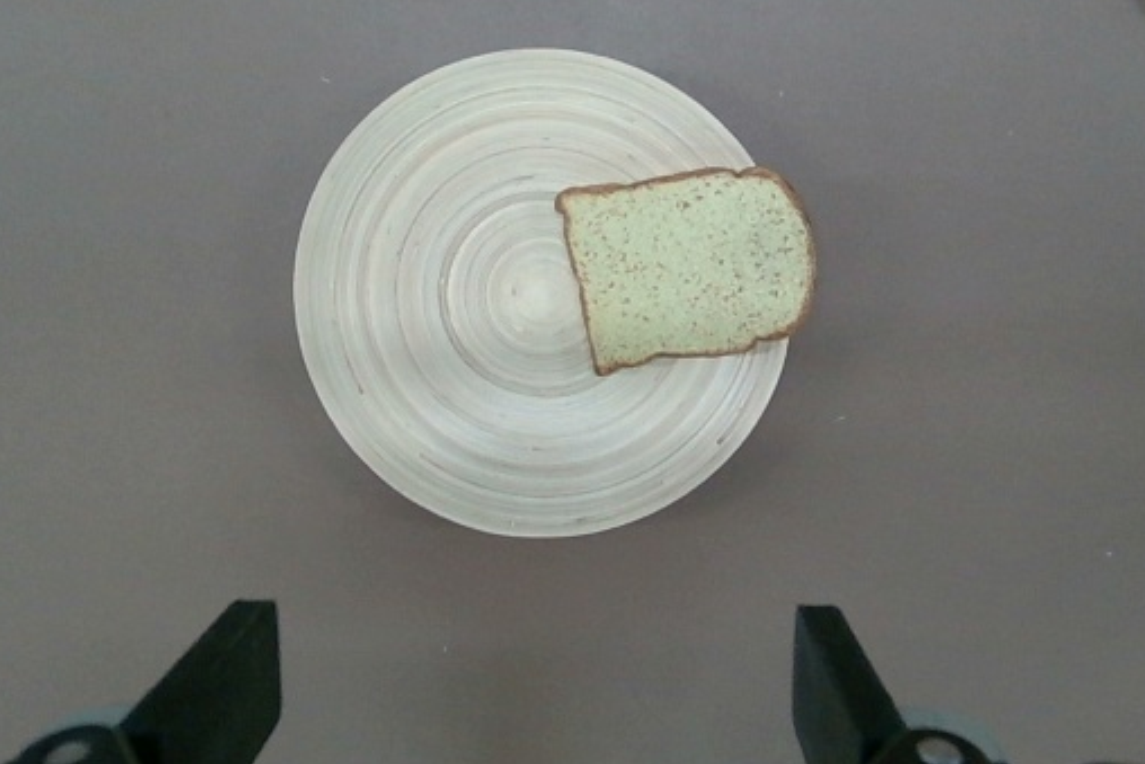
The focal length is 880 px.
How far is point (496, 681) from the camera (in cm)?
60.3
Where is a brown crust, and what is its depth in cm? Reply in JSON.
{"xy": [650, 181], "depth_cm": 51.0}
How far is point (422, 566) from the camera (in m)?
0.590
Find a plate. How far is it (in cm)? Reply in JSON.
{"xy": [436, 291], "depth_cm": 54.9}
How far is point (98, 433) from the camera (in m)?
0.573
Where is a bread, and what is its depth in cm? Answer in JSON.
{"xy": [690, 260], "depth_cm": 50.9}
